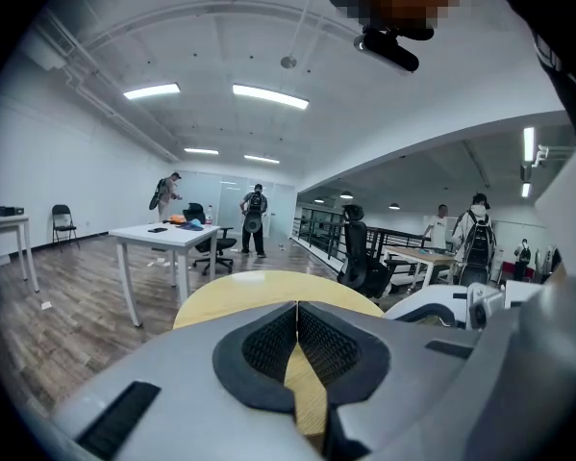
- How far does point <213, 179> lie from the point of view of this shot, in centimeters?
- about 533.2cm
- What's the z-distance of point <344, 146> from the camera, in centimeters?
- about 297.6cm
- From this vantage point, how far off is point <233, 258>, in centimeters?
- about 285.0cm
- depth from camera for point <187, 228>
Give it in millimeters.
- about 1135mm
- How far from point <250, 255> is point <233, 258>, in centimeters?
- about 47.9cm
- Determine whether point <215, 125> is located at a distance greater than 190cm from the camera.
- yes
